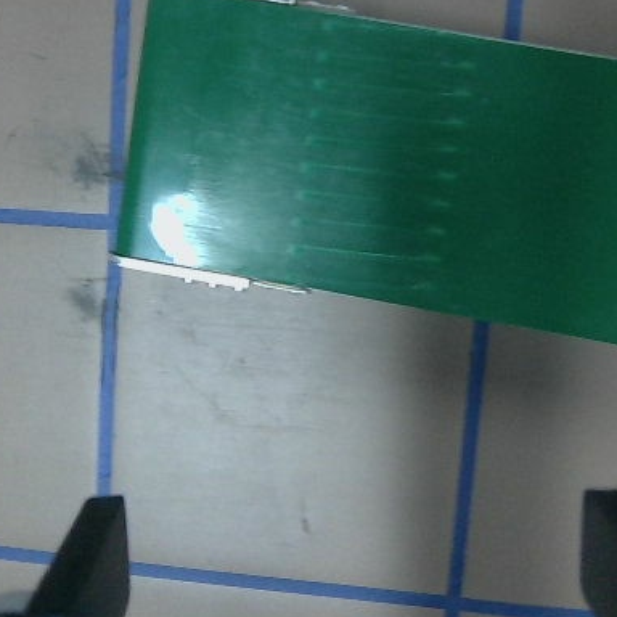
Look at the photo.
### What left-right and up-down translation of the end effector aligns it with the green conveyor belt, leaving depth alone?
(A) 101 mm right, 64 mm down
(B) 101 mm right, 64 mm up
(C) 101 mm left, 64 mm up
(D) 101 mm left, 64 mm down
(B)

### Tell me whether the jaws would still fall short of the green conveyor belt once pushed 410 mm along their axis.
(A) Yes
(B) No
(B)

